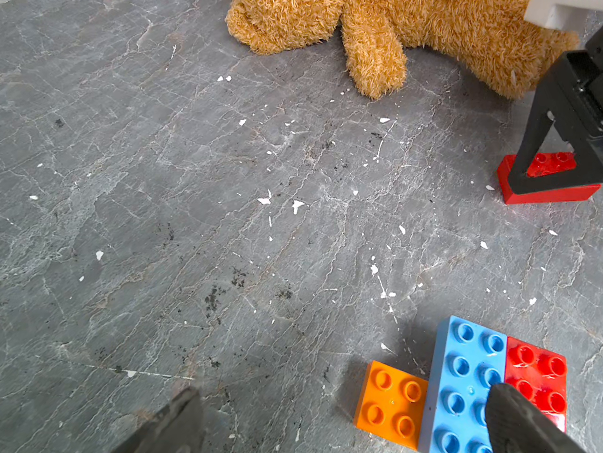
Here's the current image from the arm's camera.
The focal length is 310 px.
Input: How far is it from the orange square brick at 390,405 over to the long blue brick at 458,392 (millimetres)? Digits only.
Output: 36
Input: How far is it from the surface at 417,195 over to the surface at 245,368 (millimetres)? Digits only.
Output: 168
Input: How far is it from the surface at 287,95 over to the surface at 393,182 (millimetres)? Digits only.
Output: 124
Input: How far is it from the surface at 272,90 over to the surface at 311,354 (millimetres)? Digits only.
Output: 217
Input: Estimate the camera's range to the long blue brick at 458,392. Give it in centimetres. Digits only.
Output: 14.2
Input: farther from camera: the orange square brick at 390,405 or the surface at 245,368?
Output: surface at 245,368
